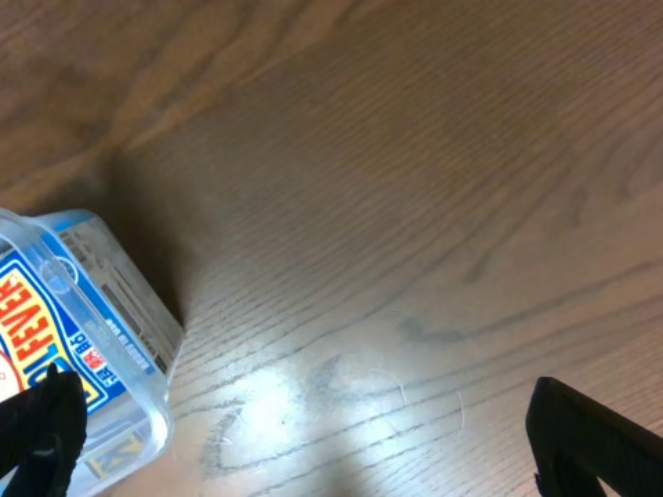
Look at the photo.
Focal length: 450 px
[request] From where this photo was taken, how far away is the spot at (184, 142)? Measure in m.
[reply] ~0.263 meters.
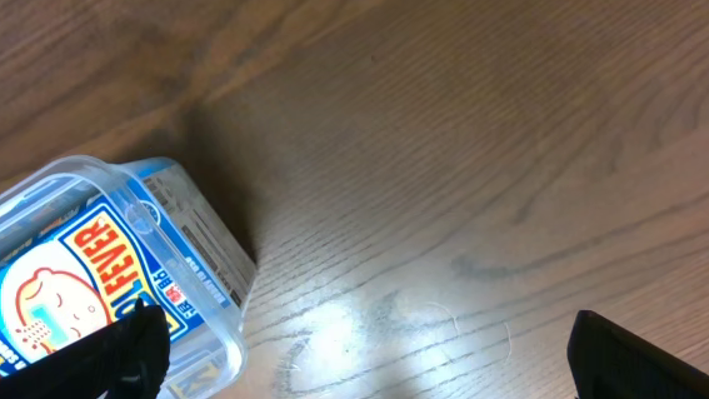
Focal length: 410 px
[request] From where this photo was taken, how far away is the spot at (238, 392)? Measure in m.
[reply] ~0.323 meters.
